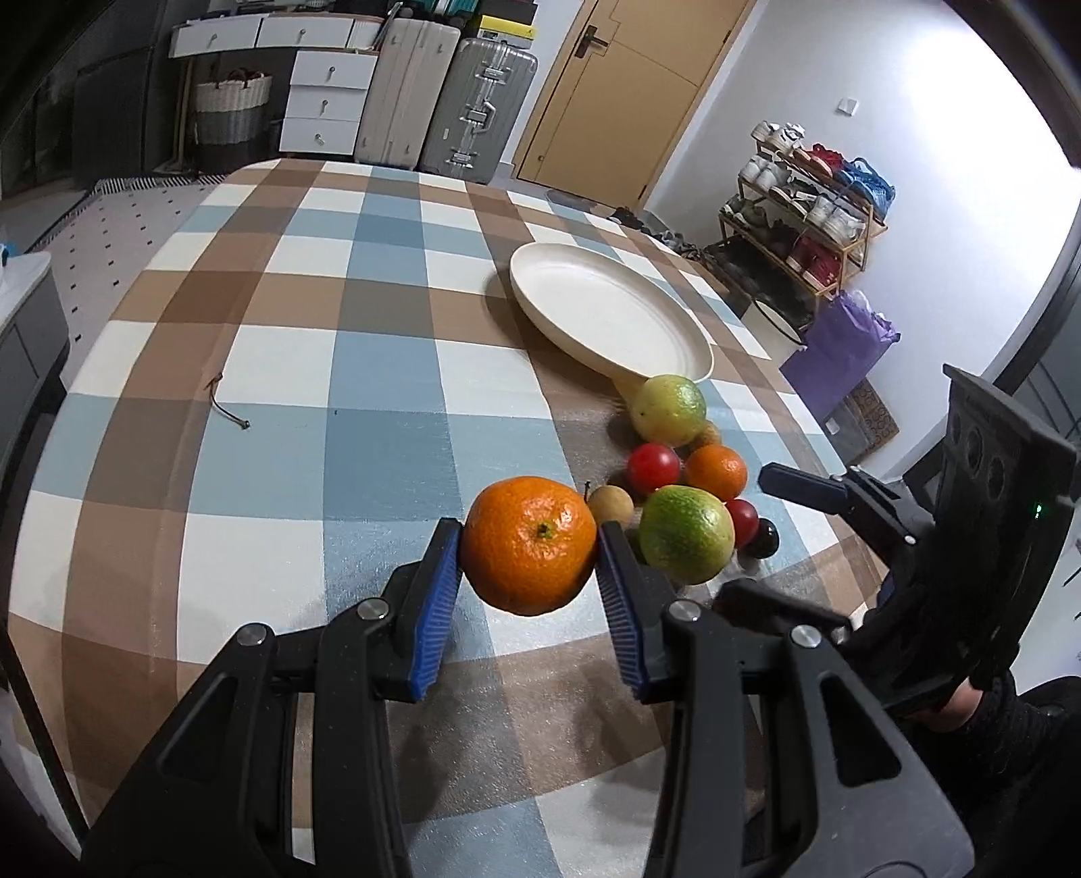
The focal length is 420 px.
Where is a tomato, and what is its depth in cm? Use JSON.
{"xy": [655, 465], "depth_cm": 26.8}
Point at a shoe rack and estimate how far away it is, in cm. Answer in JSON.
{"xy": [853, 254], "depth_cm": 139.9}
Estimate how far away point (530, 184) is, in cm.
259.7
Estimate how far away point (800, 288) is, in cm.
167.8
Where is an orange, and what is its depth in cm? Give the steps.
Pixel: (531, 531)
Opposite edges: (464, 524), (592, 566)
Span in pixels = √((592 - 464)² + (566 - 524)²) = 135 px
True span ≈ 3.7 cm
Depth = focal length · true span / span in pixels = 420 · 3.7 / 135 = 11.5 cm
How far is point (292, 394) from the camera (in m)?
0.223
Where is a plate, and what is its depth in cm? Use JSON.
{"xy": [594, 306], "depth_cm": 43.8}
